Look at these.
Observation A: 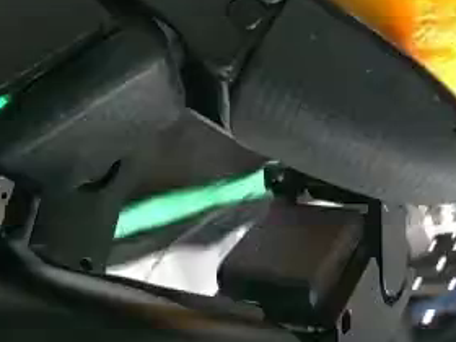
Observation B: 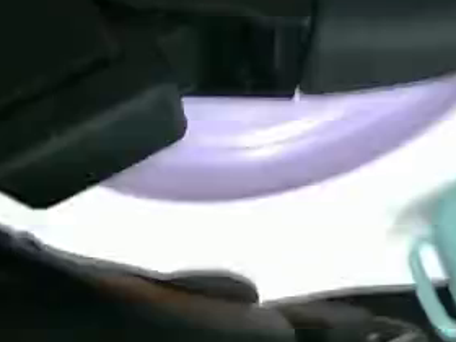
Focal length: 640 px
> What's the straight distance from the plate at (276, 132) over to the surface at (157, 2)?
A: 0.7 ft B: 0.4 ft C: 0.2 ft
A
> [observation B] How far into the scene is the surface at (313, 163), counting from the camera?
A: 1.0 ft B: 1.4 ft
A
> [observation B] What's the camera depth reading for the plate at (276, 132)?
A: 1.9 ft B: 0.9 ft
B
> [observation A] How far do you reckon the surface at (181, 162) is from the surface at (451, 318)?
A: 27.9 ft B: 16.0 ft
B
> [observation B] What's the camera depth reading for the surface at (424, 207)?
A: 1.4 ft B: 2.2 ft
A
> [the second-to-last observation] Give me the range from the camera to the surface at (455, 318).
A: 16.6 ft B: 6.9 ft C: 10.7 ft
A
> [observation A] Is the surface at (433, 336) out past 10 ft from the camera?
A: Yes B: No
A
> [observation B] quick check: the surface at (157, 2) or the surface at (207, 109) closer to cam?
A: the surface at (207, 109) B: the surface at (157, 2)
B
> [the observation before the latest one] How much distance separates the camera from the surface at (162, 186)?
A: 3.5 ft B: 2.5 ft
B
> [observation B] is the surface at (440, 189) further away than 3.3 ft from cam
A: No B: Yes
A
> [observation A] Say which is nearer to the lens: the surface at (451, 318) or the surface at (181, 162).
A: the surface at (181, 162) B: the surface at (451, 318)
A
